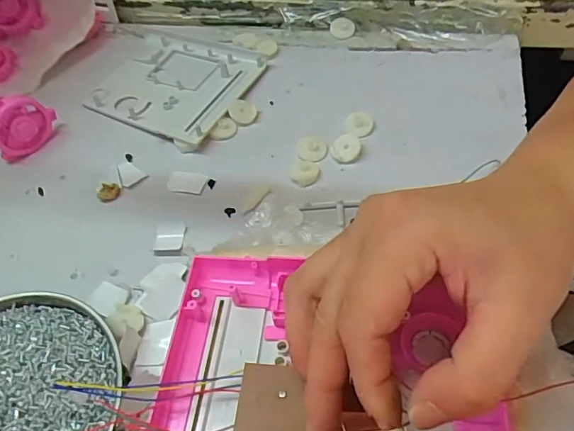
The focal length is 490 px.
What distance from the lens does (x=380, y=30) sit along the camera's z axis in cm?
47.1

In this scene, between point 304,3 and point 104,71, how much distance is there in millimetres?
209

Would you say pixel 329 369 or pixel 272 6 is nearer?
pixel 329 369

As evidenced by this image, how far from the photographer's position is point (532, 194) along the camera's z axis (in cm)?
19.3

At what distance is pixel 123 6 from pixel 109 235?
299 millimetres

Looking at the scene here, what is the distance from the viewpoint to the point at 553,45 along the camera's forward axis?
1.576 ft

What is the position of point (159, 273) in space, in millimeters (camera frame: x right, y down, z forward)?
(-85, 39, 326)

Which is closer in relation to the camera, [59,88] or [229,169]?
[229,169]

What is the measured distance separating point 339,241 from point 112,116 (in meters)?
0.30

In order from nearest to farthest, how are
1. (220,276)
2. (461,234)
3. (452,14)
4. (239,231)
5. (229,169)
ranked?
(461,234), (220,276), (239,231), (229,169), (452,14)

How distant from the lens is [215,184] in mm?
377

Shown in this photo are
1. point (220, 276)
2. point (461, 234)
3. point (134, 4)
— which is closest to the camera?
point (461, 234)

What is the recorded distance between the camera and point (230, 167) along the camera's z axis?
15.24 inches

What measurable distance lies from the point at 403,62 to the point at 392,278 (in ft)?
1.07

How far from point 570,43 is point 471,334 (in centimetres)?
42.4

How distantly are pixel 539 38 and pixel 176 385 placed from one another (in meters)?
0.46

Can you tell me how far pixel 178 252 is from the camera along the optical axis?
339 mm

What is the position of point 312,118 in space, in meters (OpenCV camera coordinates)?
(0.021, -0.080, 0.407)

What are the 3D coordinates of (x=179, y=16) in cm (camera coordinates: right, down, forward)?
(-11.4, -21.1, 52.4)

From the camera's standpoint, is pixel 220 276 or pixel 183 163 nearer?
pixel 220 276

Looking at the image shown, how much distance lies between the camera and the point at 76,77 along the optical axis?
1.572 ft

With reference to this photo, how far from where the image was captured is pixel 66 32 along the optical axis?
0.48 meters

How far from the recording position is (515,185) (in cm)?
19.4
